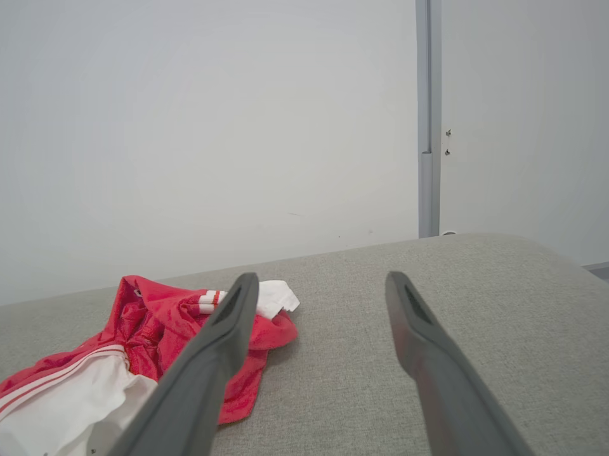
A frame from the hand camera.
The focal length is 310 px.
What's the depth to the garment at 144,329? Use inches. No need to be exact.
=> Around 10 in.
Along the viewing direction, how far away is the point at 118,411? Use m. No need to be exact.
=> About 0.20 m from the camera.
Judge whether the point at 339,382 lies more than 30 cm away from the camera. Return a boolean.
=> false
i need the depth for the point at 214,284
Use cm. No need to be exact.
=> Approximately 43 cm.
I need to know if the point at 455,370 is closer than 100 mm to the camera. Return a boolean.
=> true
